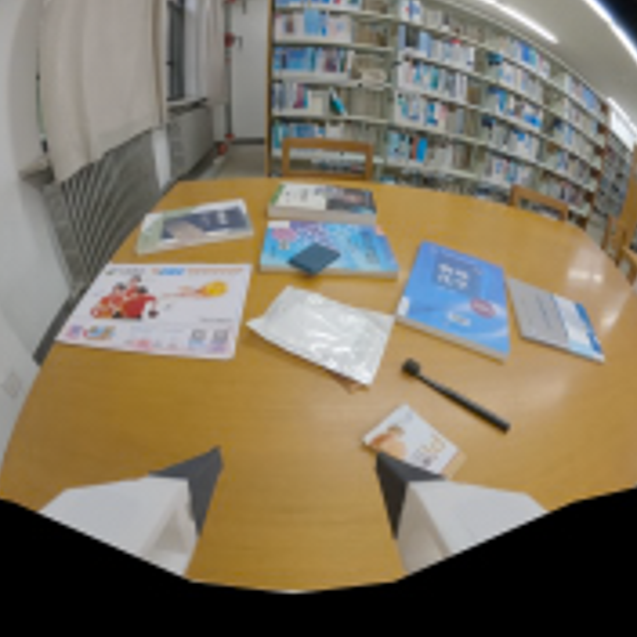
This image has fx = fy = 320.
1. Work out how much farther the colourful leaflet seen at 161,313 lies from the camera than the small printed card seen at 410,436 does. Use millimetres. Just the number.
126
2. From the round wooden table seen at 124,428, how far is the radiator seen at 106,193 (millimetres)? Just the number.
1787
3. Is the surface at 475,345 nearer the camera than the larger blue booklet seen at 454,294 is?
Yes.
4. how far away is the surface at 106,349 from the camera in this shot
Use millimetres. Just the number.
399
5. Let me check the distance from the colourful leaflet seen at 161,313 to the small printed card seen at 410,436. Use millimetres. Just the number.
409
